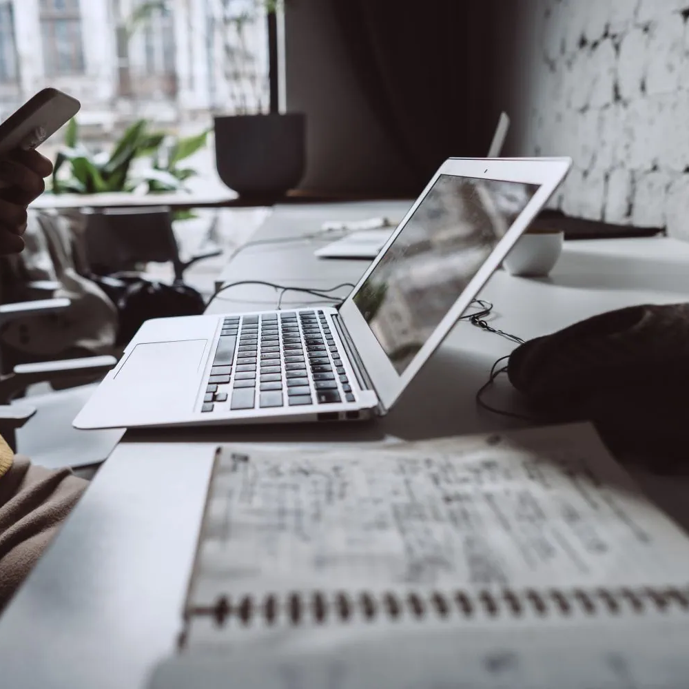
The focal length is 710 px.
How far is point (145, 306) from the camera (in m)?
2.297
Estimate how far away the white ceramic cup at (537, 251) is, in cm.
114.1
